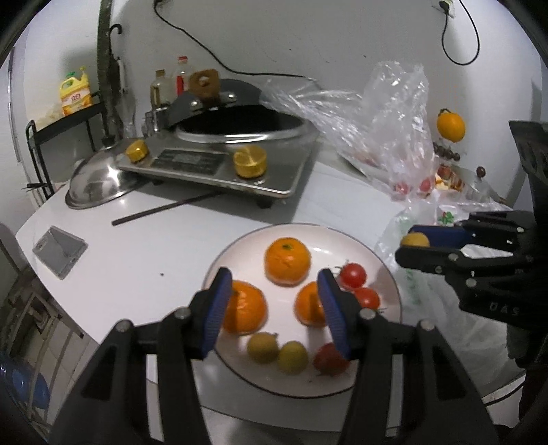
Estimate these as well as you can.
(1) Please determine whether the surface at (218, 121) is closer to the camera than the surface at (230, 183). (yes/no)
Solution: no
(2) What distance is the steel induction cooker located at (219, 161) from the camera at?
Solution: roughly 26.9cm
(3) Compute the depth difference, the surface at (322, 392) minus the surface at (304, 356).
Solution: roughly -2.5cm
